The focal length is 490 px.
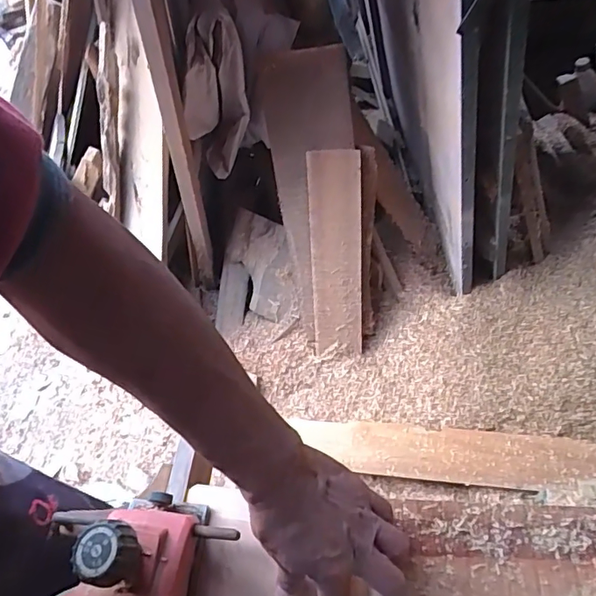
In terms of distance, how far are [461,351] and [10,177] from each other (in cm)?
106.3

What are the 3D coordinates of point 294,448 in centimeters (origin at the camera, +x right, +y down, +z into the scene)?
(-0.2, 10.6, 34.7)

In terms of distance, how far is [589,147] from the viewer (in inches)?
46.55

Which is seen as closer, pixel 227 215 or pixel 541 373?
pixel 541 373

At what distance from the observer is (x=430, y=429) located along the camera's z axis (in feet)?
3.58

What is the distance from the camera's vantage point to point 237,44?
37.13 inches

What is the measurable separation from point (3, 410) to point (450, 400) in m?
1.11

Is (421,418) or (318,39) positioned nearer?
(318,39)

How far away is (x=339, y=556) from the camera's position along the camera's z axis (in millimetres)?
344

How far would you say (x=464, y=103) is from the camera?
0.69 m

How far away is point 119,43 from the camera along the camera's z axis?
1061 millimetres

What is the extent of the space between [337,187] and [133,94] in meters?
0.47

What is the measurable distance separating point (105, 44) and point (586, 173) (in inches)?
44.55

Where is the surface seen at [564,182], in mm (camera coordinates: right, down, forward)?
(644, -278, 1183)

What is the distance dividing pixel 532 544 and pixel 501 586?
0.04 metres

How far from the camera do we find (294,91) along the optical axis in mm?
1019

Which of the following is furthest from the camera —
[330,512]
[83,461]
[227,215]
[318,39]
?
[227,215]

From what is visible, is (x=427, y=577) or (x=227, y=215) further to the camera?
(x=227, y=215)

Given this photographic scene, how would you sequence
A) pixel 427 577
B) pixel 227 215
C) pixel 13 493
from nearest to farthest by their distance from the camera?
pixel 427 577, pixel 13 493, pixel 227 215

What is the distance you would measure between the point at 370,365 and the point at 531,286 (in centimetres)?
41.2

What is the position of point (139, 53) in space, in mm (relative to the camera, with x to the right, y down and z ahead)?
(-334, -515, 1035)

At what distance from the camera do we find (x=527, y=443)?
1037 millimetres

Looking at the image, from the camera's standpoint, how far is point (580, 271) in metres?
1.08
